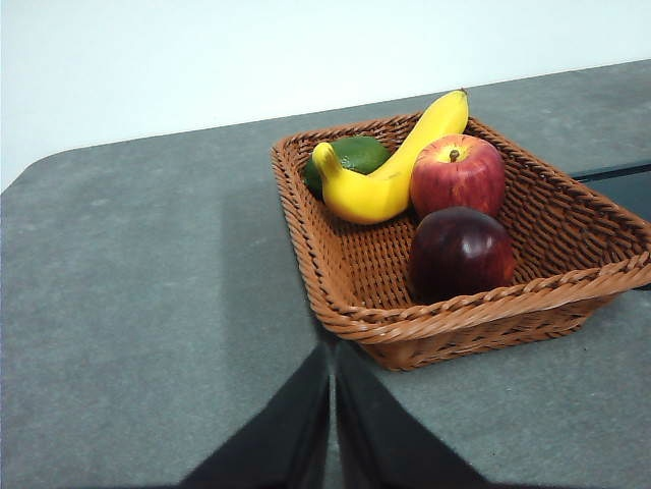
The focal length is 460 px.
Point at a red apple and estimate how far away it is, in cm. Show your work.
Position in the image: (460, 167)
Opposite edges: (411, 177), (504, 174)
Span in pixels = √((504 − 411)² + (177 − 174)²) = 93 px
True span ≈ 6.6 cm
Depth = focal length × true span / span in pixels = 460 × 6.6 / 93 = 32.6 cm
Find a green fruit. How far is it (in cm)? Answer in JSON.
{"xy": [362, 155], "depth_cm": 40.8}
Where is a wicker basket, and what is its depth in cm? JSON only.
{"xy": [582, 250], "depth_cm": 29.0}
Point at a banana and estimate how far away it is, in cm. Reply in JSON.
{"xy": [373, 198], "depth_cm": 35.5}
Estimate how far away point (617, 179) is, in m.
0.43
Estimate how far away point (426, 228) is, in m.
0.28
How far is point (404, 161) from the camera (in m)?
0.39
